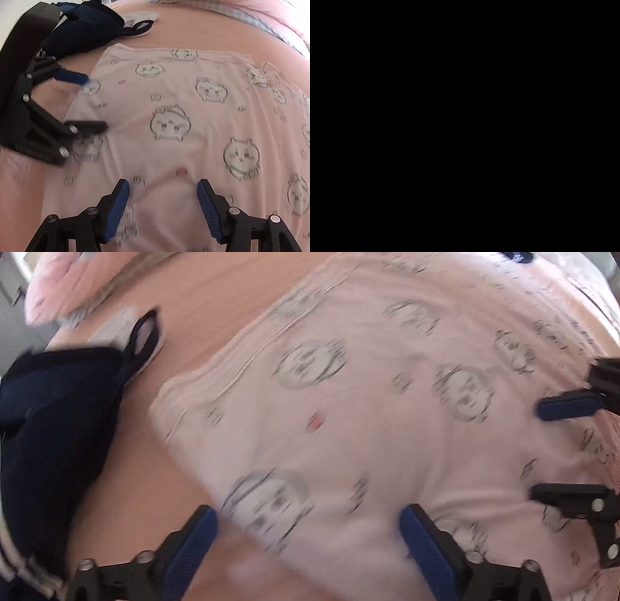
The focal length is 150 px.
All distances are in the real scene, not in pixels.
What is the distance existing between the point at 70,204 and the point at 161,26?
37.9 cm

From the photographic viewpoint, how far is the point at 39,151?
108 mm

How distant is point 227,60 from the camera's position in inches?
7.71

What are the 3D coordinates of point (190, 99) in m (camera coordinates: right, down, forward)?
(0.037, -0.029, 0.150)

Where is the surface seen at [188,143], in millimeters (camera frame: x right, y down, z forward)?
(29, 15, 123)

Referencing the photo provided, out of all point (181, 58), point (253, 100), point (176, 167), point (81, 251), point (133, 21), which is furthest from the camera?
point (133, 21)

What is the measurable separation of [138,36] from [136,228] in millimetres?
320

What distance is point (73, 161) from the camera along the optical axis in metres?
0.127

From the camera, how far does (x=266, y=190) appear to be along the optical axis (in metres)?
0.091

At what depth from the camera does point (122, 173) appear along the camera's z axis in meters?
0.116

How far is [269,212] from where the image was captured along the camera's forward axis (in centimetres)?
8.0

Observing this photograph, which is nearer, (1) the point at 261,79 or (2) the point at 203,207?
(2) the point at 203,207

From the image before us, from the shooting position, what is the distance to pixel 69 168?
124mm

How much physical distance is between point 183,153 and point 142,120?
0.050 m

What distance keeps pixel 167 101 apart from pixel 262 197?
0.130m

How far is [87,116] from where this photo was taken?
0.155m

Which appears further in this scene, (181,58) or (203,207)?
(181,58)

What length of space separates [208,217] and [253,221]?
29 mm

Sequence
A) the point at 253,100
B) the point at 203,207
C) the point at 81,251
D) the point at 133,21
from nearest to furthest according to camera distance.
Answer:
the point at 81,251, the point at 203,207, the point at 253,100, the point at 133,21

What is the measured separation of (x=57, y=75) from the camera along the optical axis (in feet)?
0.510

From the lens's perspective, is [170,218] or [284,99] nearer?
[170,218]

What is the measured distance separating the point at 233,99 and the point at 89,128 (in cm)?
15.6

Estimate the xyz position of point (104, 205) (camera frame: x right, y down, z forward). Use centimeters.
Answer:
(-3.1, 4.7, 7.6)
